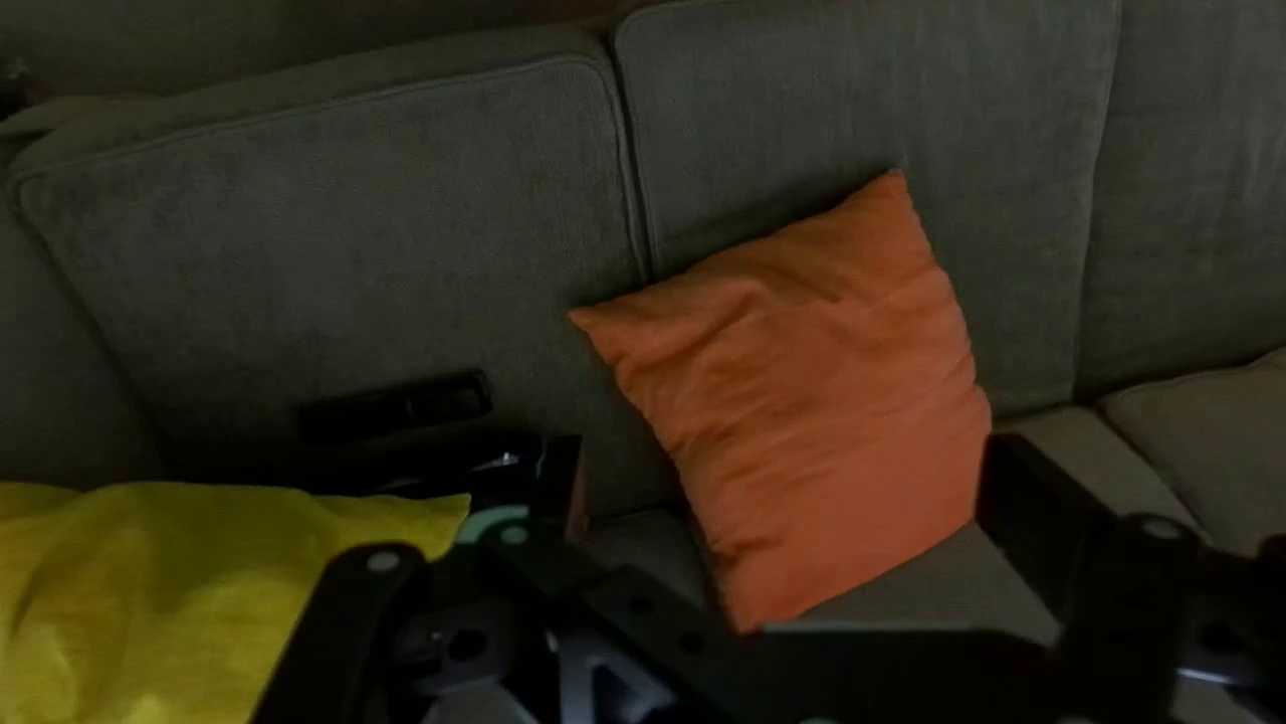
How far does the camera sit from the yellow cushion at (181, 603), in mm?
553 millimeters
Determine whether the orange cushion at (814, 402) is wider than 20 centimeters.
Yes
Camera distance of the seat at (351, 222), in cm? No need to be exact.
71 centimeters
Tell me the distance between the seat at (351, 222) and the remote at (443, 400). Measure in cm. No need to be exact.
21 centimeters
